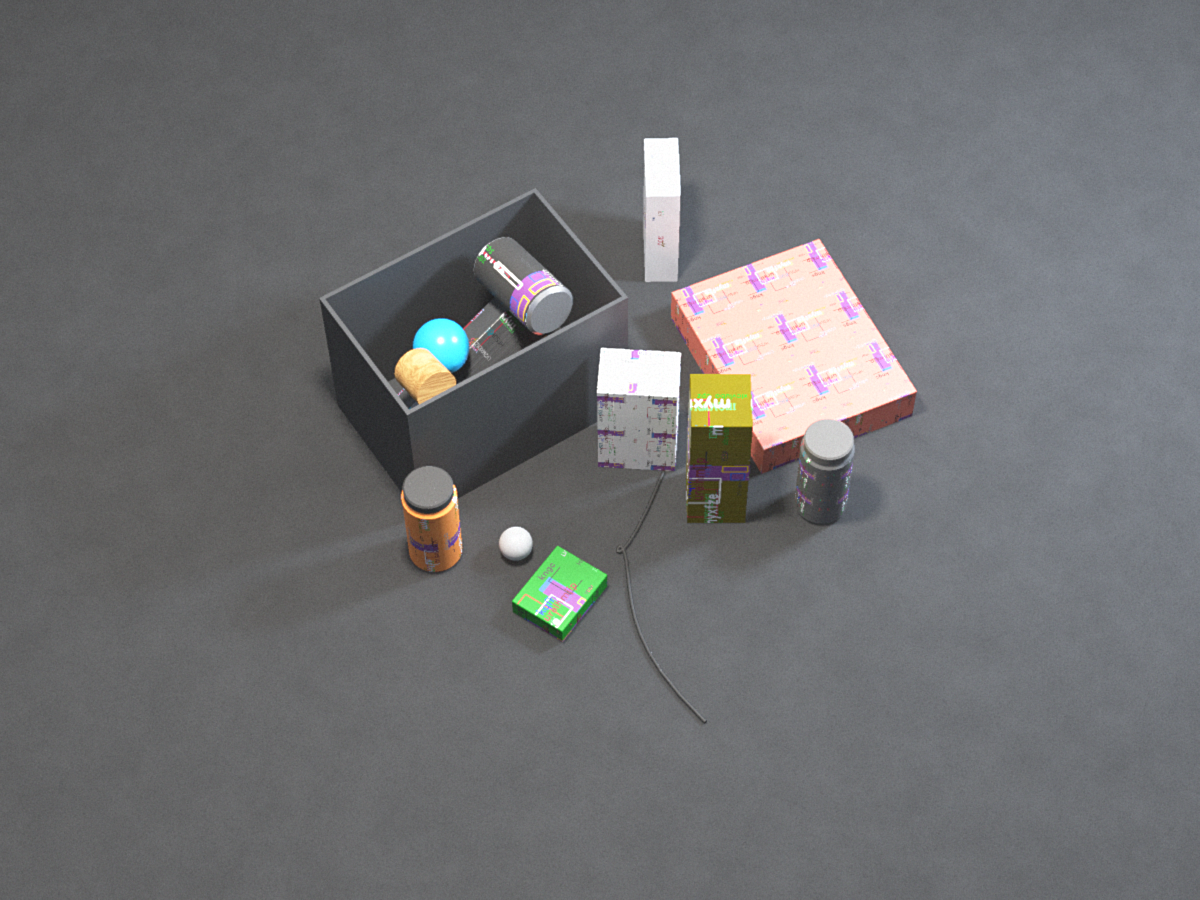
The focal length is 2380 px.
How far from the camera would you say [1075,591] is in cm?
280.4

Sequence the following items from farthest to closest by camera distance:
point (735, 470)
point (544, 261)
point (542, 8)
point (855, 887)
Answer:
point (542, 8) → point (544, 261) → point (735, 470) → point (855, 887)

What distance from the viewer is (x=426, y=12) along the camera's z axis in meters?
3.334

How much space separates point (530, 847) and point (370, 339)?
0.662 meters

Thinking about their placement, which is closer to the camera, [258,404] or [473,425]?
[473,425]

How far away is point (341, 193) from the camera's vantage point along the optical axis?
3151 millimetres

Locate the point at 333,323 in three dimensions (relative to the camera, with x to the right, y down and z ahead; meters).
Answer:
(-0.311, -0.148, 2.777)

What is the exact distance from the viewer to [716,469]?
2762 millimetres

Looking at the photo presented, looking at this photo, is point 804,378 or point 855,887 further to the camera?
point 804,378

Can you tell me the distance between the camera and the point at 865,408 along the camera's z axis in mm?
2886

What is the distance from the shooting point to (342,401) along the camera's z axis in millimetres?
2927

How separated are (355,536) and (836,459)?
1.917 feet

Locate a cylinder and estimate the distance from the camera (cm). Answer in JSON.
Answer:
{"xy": [422, 375], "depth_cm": 273.8}

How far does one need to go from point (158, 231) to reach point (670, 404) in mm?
776

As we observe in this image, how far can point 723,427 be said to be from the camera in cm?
269.1

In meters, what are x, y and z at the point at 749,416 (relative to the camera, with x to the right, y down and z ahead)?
(0.169, -0.038, 2.697)

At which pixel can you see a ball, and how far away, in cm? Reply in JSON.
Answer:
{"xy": [515, 543], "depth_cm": 280.3}

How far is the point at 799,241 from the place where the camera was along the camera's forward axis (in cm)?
310.1

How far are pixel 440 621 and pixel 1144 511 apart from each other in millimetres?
856
